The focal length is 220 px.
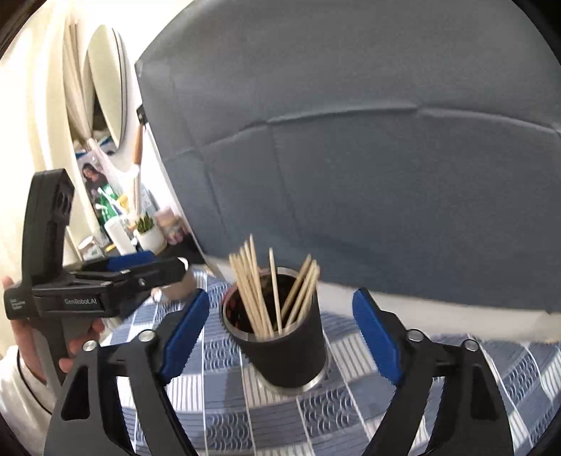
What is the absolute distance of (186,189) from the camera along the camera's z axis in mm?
515

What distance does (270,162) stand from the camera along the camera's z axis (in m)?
0.334

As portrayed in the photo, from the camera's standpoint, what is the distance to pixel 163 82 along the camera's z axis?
35.9cm

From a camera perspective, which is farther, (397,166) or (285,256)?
(285,256)

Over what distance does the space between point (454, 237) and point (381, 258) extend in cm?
12.4

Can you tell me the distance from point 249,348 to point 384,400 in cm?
20.8

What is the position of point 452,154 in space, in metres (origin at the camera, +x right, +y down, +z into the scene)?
(0.196, -0.085, 0.184)

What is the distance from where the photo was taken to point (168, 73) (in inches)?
13.27

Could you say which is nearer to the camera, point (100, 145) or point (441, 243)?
point (441, 243)

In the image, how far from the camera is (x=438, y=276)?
0.273m

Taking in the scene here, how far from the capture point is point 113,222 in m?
0.526

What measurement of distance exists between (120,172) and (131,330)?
0.638 metres

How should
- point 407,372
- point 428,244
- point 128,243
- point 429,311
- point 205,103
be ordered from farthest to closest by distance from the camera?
point 128,243 > point 205,103 > point 429,311 > point 428,244 > point 407,372

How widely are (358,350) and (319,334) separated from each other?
12.4cm

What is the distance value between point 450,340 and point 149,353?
1.268ft

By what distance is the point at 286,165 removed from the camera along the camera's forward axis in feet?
1.056

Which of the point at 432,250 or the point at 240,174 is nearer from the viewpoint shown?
the point at 432,250

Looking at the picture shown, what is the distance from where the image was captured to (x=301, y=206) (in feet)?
1.147

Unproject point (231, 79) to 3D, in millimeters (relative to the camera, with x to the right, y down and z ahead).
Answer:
(-75, -233, 283)

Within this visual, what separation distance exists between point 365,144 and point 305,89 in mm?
104

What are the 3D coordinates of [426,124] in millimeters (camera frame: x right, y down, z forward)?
(162, -117, 185)

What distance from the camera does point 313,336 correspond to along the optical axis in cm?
20.9

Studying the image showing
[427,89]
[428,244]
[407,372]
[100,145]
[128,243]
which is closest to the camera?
[407,372]
